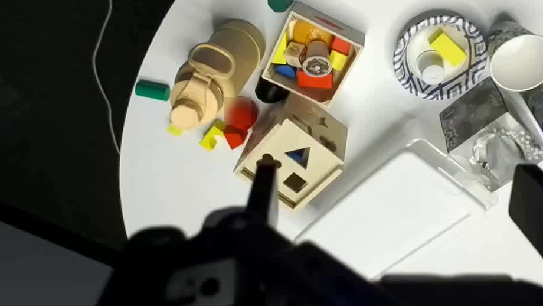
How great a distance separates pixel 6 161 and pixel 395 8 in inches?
81.91

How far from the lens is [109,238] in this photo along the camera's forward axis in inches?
93.21

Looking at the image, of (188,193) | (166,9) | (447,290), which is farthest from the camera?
(166,9)

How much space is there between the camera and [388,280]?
99 mm

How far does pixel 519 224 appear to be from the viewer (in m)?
0.148

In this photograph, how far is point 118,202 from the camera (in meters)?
2.206

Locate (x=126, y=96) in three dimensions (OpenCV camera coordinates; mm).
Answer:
(-584, -232, 1816)

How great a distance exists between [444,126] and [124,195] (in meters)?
0.736

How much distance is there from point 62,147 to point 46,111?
19.0cm

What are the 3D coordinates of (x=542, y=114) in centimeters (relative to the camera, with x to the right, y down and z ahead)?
(41.7, -5.8, 62.9)

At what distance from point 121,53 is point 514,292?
177.8 centimetres

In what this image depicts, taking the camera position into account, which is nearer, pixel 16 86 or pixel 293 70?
pixel 293 70

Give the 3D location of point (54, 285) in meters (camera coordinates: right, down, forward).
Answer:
(-1.030, 0.628, 2.219)

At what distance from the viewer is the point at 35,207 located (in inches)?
91.12

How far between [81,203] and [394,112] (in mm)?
1888

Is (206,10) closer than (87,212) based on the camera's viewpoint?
Yes

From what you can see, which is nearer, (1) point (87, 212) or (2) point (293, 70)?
(2) point (293, 70)

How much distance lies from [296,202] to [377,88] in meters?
0.259

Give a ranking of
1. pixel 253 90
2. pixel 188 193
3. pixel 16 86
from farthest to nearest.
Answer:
pixel 16 86, pixel 188 193, pixel 253 90

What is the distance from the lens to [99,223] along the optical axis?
2315 millimetres

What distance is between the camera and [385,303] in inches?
3.04

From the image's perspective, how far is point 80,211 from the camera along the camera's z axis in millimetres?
2286

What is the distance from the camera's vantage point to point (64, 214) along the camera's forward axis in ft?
7.598
